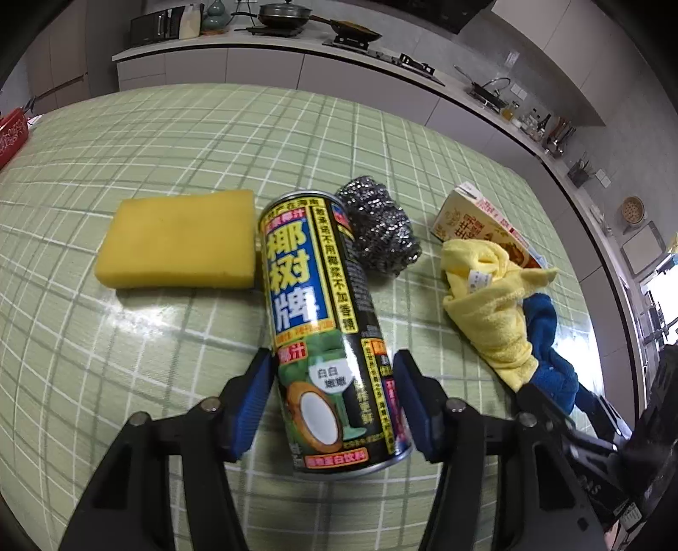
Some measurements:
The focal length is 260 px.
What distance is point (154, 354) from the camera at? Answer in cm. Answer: 11.7
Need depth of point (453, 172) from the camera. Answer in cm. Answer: 30.4
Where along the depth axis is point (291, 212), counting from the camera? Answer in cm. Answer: 12.4
